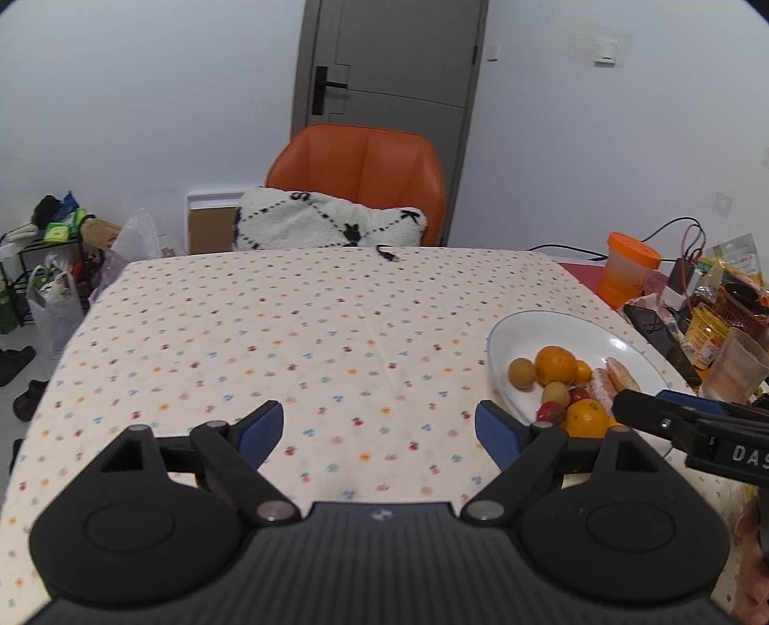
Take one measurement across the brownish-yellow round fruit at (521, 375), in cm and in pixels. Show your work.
True size ≈ 2.9 cm
Edges: (521, 357), (521, 390)
Size in the image = 390 − 357 = 33 px
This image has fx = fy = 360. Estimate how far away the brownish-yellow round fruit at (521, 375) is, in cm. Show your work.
Depth = focal length × true size / size in the image = 360 × 2.9 / 33 = 31.6 cm
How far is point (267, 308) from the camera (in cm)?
37.5
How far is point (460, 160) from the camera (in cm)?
173.4
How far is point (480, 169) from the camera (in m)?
1.606
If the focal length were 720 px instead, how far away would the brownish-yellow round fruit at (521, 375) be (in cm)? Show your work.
Depth = focal length × true size / size in the image = 720 × 2.9 / 33 = 63.3 cm
